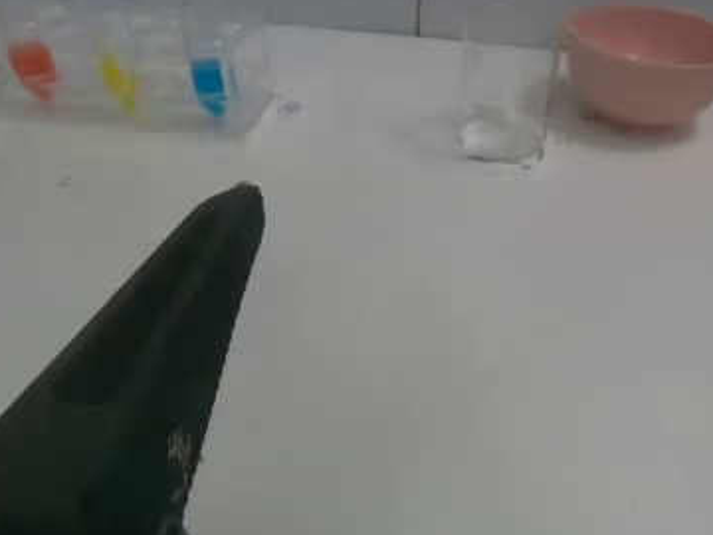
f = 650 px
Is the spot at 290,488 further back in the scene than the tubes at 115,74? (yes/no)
no
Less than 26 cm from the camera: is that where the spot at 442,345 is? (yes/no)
no
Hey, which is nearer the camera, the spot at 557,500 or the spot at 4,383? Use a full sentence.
In the comparison between the spot at 557,500 and the spot at 4,383, the closer to the camera is the spot at 557,500.
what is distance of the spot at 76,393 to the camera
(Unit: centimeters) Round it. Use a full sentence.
The distance between the lens and the spot at 76,393 is 8 cm.
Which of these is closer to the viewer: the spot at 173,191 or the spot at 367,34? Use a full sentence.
Looking at the spot at 173,191 and the spot at 367,34, what sits nearer the lens is the spot at 173,191.
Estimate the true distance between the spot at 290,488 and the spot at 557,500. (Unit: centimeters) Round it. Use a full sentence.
The estimated distance from the spot at 557,500 to the spot at 290,488 is 11 cm.
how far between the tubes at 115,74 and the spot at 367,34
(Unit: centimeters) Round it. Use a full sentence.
The estimated distance from the spot at 367,34 to the tubes at 115,74 is 29 cm.
